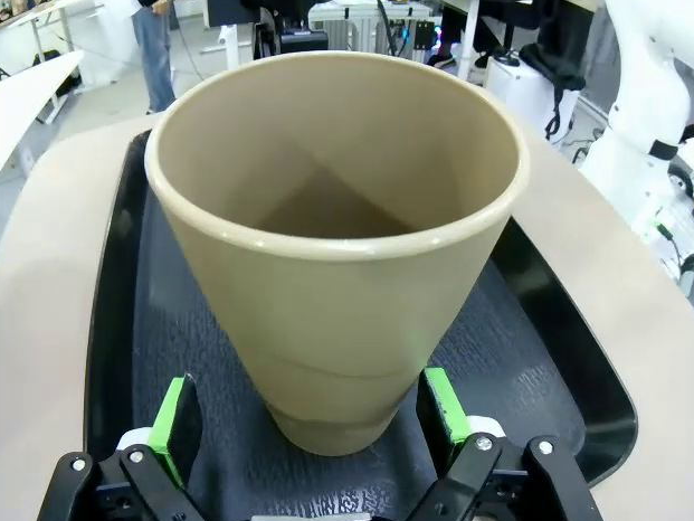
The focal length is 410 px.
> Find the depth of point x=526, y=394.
21.4 cm.
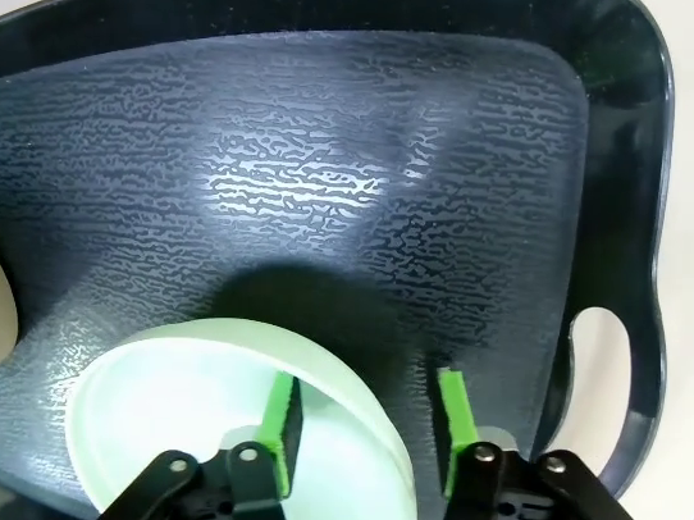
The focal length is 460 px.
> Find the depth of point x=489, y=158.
13.7 cm.
